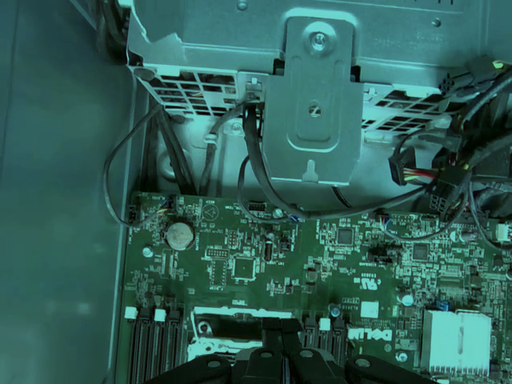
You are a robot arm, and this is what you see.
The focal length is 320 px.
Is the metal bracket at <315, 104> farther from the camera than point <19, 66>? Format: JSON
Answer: {"estimate": true}
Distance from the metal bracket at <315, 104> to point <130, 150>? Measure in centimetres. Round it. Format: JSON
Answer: {"estimate_cm": 14}
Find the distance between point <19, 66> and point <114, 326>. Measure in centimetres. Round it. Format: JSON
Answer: {"estimate_cm": 18}
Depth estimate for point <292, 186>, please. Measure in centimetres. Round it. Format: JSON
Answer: {"estimate_cm": 25}
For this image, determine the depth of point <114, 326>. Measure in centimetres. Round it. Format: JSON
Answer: {"estimate_cm": 23}
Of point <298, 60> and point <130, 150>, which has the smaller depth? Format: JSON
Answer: {"estimate": "point <298, 60>"}
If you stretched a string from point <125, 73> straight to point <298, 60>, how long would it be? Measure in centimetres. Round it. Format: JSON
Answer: {"estimate_cm": 13}
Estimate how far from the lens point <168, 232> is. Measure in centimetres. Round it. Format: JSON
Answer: {"estimate_cm": 23}
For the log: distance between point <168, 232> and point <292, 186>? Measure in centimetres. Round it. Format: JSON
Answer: {"estimate_cm": 10}
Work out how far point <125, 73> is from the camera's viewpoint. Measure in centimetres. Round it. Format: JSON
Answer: {"estimate_cm": 22}
